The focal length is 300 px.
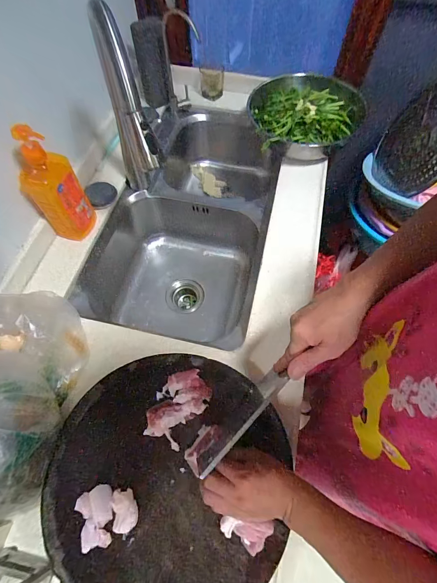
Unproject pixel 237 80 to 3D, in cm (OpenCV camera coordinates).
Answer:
(5.9, -66.6, 95.9)

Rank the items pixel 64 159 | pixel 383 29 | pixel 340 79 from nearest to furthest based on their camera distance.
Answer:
pixel 64 159 → pixel 383 29 → pixel 340 79

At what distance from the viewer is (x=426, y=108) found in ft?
2.579

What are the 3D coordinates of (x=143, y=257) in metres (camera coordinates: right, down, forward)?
(-0.229, -0.104, 0.932)

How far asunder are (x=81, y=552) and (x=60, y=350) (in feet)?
1.005

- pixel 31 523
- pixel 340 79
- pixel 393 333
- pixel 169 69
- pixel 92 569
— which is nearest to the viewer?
pixel 393 333

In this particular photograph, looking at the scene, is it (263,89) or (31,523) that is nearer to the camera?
(31,523)

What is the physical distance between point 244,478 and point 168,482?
0.444ft

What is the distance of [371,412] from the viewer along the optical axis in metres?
0.347

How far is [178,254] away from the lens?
941 millimetres

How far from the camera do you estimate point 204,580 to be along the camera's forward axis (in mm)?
403

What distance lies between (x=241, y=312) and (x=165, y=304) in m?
0.221

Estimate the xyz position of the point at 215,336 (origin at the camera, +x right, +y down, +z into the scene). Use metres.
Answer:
(-0.009, 0.125, 0.840)

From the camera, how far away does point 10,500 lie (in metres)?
0.405

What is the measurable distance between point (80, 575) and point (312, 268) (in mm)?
644

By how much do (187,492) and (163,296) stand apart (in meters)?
0.535

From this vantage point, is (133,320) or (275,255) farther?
(133,320)

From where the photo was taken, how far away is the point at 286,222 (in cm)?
78.6

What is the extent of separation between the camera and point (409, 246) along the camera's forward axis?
36.6cm

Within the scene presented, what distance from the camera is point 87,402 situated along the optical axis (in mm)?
502

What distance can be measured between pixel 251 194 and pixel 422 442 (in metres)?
0.983

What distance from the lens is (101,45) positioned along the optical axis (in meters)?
0.524

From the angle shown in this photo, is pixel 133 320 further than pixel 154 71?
No
